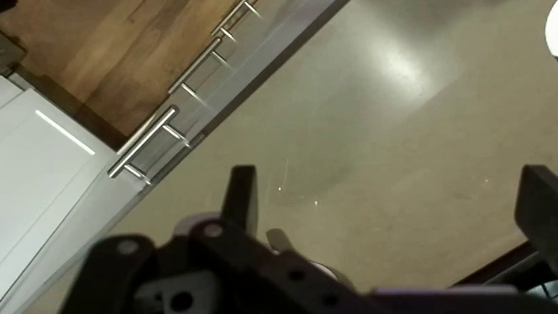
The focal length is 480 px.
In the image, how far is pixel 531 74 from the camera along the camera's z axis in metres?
0.33

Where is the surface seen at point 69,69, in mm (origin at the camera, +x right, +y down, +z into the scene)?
(-590, -248, 1387)

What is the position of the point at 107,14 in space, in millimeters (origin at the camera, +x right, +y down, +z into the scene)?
(-449, -375, 1275)

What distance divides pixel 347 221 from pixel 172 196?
15.4 centimetres

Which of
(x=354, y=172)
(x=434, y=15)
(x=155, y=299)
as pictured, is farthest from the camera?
(x=354, y=172)

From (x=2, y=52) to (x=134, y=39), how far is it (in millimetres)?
346

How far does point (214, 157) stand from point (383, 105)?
144 mm

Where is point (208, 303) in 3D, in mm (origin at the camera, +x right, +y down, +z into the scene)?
(-16, 34, 116)

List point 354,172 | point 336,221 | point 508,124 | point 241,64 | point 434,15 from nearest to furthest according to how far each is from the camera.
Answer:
point 434,15, point 508,124, point 354,172, point 336,221, point 241,64

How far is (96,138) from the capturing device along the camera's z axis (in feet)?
4.51

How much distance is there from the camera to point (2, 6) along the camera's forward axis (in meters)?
1.28

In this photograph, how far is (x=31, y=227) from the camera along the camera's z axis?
1100 millimetres

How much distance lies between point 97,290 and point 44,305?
49.4 cm

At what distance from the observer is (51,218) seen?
114.3 centimetres

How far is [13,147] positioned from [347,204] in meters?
1.05

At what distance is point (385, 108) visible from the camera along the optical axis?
1.178ft

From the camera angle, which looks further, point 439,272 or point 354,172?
point 439,272

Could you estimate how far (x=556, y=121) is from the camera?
1.147 ft

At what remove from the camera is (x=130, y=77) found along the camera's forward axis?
1.37m

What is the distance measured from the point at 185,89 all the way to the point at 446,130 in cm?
46.5

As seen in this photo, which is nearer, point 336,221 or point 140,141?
point 336,221

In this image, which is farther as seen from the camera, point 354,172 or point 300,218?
point 300,218

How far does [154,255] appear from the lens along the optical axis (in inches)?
4.32
